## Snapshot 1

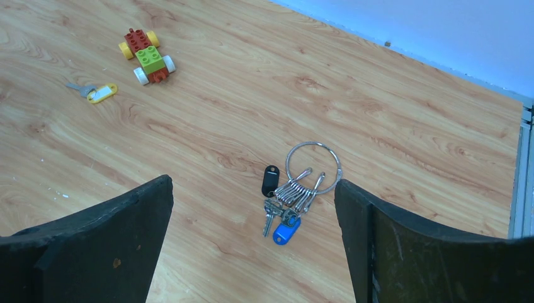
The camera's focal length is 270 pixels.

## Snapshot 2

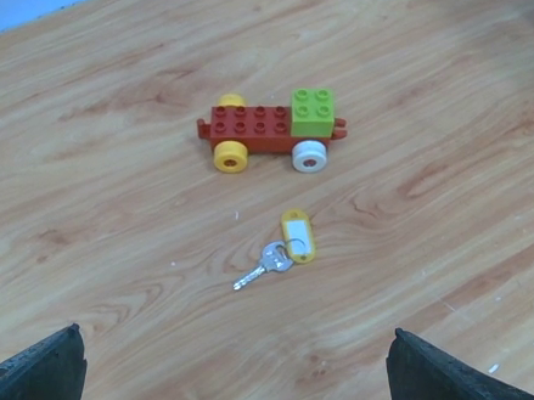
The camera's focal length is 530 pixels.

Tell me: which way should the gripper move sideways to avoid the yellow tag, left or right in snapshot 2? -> left
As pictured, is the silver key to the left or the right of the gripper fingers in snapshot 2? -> right
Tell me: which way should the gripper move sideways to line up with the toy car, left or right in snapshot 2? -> right
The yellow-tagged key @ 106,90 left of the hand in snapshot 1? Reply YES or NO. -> YES.
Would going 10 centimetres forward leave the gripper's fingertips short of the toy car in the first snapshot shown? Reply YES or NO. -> YES.
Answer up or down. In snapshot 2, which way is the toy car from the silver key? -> up
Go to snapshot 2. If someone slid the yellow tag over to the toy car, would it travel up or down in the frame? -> up
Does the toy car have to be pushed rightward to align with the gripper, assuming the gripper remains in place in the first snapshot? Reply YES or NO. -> YES.
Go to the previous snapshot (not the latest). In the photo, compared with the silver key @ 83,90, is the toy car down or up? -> up
